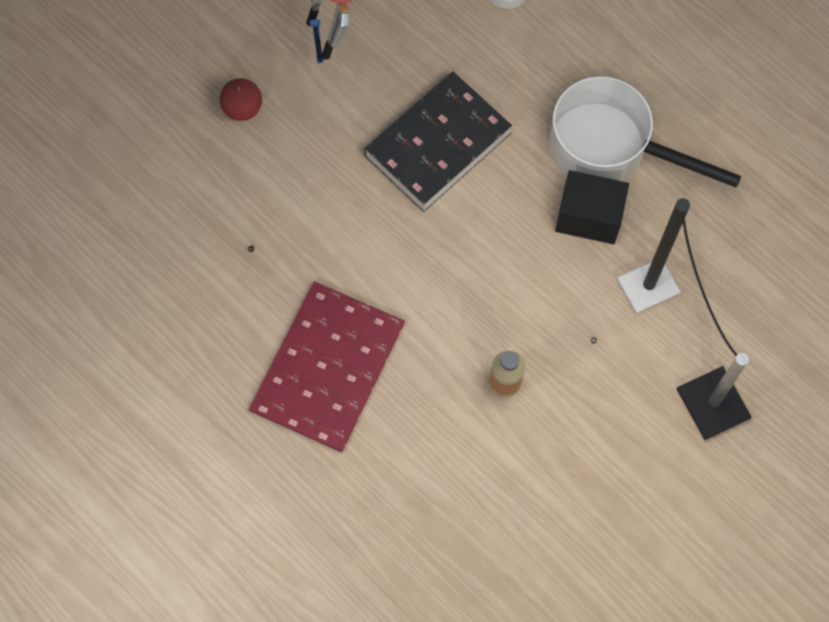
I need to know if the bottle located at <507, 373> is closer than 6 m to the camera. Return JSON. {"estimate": true}
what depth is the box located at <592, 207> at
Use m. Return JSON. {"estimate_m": 2.78}
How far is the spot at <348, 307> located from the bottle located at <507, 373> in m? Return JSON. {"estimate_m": 0.31}
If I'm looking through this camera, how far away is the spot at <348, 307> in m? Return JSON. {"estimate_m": 2.80}
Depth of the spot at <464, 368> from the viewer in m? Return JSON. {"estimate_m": 2.77}
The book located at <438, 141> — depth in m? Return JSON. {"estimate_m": 2.88}
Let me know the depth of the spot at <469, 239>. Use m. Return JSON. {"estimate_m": 2.85}
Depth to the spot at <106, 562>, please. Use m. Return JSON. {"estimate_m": 2.66}
